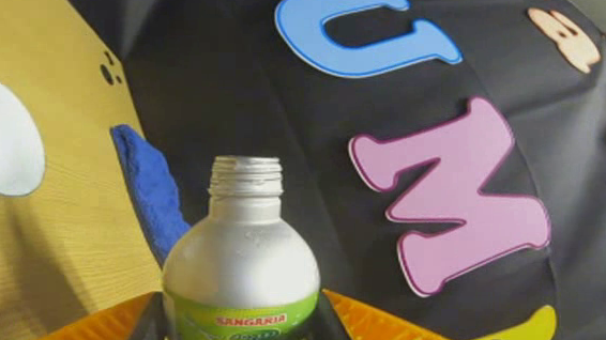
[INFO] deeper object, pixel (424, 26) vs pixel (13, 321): pixel (424, 26)
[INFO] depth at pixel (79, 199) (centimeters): 24.0
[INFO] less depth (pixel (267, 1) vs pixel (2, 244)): pixel (2, 244)
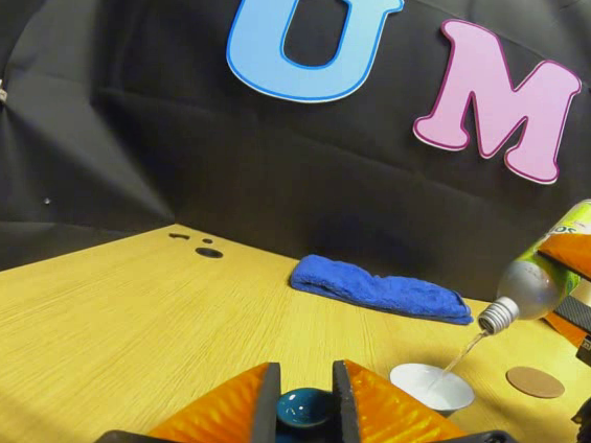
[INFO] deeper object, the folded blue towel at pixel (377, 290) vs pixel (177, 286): folded blue towel at pixel (377, 290)
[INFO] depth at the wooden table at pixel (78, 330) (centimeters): 26.0
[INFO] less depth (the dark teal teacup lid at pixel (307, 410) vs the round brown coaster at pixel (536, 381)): dark teal teacup lid
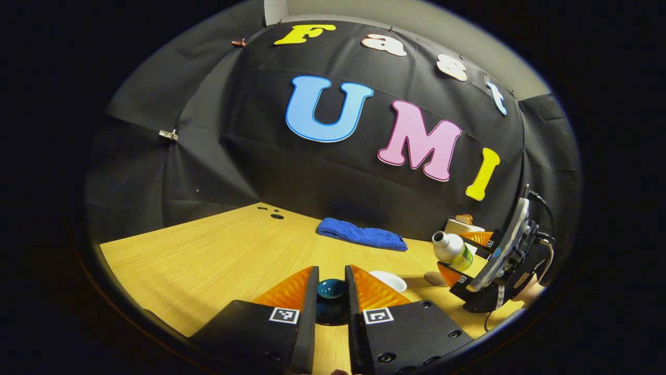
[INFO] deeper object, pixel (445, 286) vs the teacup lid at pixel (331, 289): pixel (445, 286)
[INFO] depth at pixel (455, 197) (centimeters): 71.2
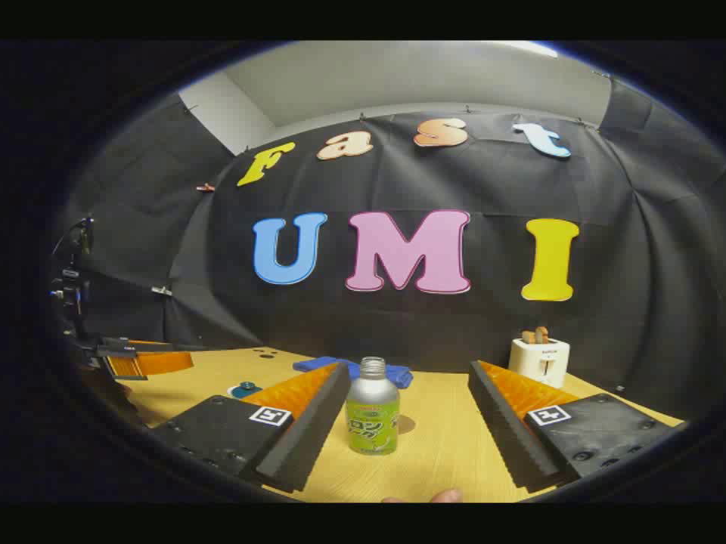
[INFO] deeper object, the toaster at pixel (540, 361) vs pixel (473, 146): pixel (473, 146)
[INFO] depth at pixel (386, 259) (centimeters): 66.9
